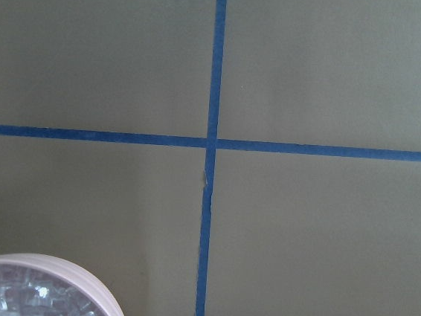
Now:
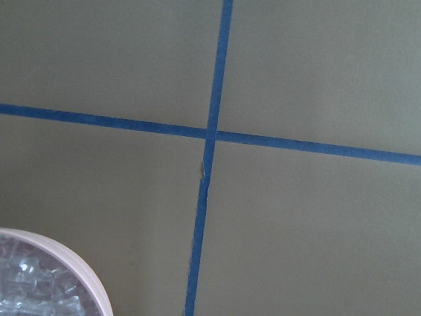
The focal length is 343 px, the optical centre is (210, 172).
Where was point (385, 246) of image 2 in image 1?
[387, 242]
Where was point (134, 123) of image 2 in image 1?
[134, 136]
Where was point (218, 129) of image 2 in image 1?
[218, 137]
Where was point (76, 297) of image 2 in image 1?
[92, 313]
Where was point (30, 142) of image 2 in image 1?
[32, 161]
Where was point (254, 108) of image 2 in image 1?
[252, 114]
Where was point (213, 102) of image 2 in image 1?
[212, 110]
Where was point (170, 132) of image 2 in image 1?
[171, 143]
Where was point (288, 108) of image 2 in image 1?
[287, 112]
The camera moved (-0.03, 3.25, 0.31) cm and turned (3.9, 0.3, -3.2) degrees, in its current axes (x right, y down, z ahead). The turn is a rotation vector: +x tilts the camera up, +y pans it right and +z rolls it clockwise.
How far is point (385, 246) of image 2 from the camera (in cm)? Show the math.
Same point in image 1: (387, 242)
Lens distortion: small
Corrected for the turn = (387, 242) rotated by (-3.9, -0.3, 3.2) degrees = (383, 276)
Shift in y = 276 − 246 = 30 px
Pixels from centre = 276 − 172 = 104 px
Depth = (focal length × move down − pixels from centre × move ahead) / shift = (343 × 3.25 − 104 × 0.31) / 30 = (1114.75 − 32.24) / 30 = 1082.51 / 30 = 36.1 cm
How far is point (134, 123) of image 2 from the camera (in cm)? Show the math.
Same point in image 1: (134, 136)
Lens distortion: small
Corrected for the turn = (134, 136) rotated by (-3.9, -0.3, 3.2) degrees = (134, 155)
Shift in y = 155 − 123 = 32 px
Pixels from centre = 155 − 172 = -17 px
Depth = (focal length × move down − pixels from centre × move ahead) / shift = (343 × 3.25 − (-17) × 0.31) / 32 = (1114.75 − (-5.27)) / 32 = 1120.02 / 32 = 35.0 cm
